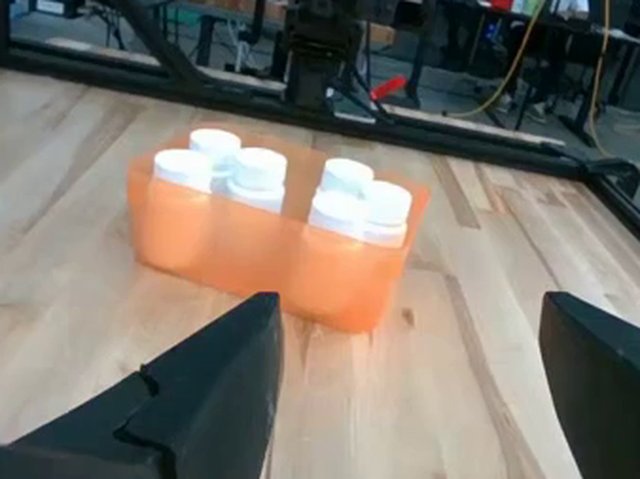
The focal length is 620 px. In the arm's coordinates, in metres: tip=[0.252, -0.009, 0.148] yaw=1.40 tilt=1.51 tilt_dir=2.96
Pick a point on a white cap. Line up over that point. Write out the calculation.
White cap: pixel (178, 165)
Spot straight below the gripper: below the picture
Offset right in the picture ≈ -0.112 m
Offset up in the picture ≈ 0.274 m
Picture right, in the arm's axes = (cos(yaw), sin(yaw)) = (cos(1.40), sin(1.40)) = (0.170, 0.985)
Picture up, in the arm's axes = (-sin(yaw), cos(yaw)) = (-0.985, 0.170)
Move = offset right × picture right + offset up × picture up = -0.112 × (0.170, 0.985) + 0.274 × (-0.985, 0.170) = (-0.289, -0.064) m
New position = tip + move = (0.252, -0.009) + (-0.289, -0.064) = (-0.037, -0.073) m
Length of the move = √((-0.289)² + (-0.064)²) = 0.296 m
Lined up before the move (within 0.02 m)? 0.296 ≥ 0.02, so no
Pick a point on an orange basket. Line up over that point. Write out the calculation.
Orange basket: pixel (247, 250)
Spot straight below the gripper: below the picture
Offset right in the picture ≈ -0.061 m
Offset up in the picture ≈ 0.248 m
Picture right, in the arm's axes = (cos(yaw), sin(yaw)) = (cos(1.40), sin(1.40)) = (0.170, 0.985)
Picture up, in the arm's axes = (-sin(yaw), cos(yaw)) = (-0.985, 0.170)
Move = offset right × picture right + offset up × picture up = -0.061 × (0.170, 0.985) + 0.248 × (-0.985, 0.170) = (-0.255, -0.018) m
New position = tip + move = (0.252, -0.009) + (-0.255, -0.018) = (-0.003, -0.027) m
Length of the move = √((-0.255)² + (-0.018)²) = 0.256 m
Lined up before the move (within 0.02 m)? 0.256 ≥ 0.02, so no
